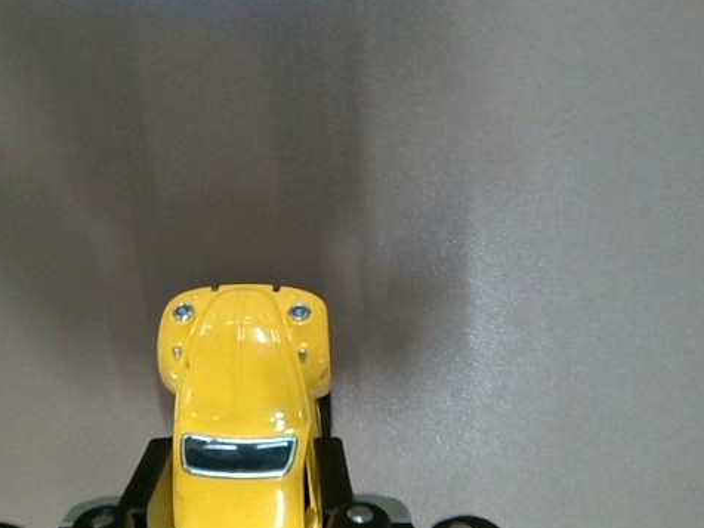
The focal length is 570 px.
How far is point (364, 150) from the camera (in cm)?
15.1
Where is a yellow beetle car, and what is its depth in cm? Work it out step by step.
Pixel: (243, 351)
Endpoints: (173, 451), (312, 443)
Span in the image = sqrt((312 - 173)**2 + (451 - 443)**2) = 139 px
Physical span ~ 3.4 cm
Depth = focal length * physical span / span in the image = 570 * 3.4 / 139 = 13.9 cm
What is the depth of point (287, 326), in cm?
14.7
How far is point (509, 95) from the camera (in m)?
0.144
